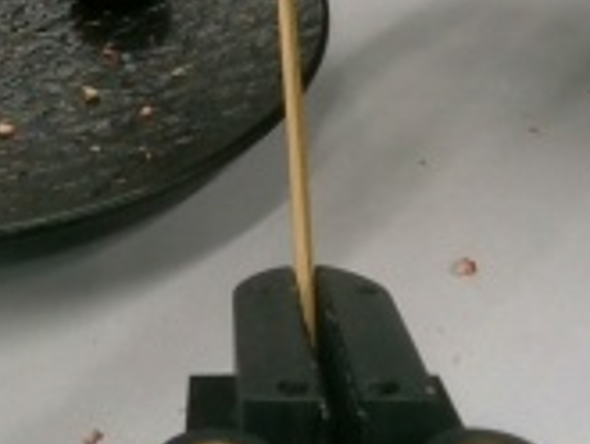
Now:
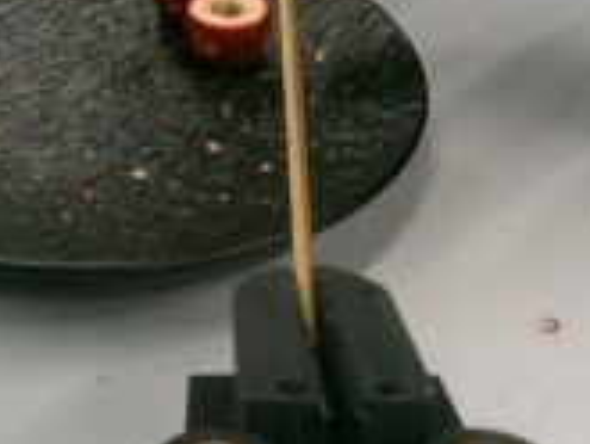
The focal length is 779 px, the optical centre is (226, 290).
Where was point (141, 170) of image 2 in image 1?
[6, 123]
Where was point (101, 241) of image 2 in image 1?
out of view
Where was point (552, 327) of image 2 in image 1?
[468, 269]
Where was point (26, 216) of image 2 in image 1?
out of view
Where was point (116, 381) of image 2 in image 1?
out of view
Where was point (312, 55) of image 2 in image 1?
out of view
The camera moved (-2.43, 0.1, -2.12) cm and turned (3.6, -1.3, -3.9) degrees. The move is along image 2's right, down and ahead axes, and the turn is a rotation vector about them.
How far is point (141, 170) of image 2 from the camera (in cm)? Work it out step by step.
In image 1: (6, 123)
Lens distortion: small
Without the rotation = (6, 123) rotated by (-3.6, 1.3, 3.9) degrees = (37, 161)
Disparity in x = 37 − 141 = -104 px
Pixels from centre = 37 − 226 = -189 px
Depth = (focal length × move right − pixels from centre × move ahead) ÷ disparity = (779 × (-2.43) − (-189) × (-2.12)) ÷ (-104) = (-1892.97 − 400.68) ÷ (-104) = -2293.65 ÷ (-104) = 22.1 cm
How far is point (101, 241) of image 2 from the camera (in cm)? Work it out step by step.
In image 1: out of view, so can't triangulate
Depth ≈ 18.7 cm
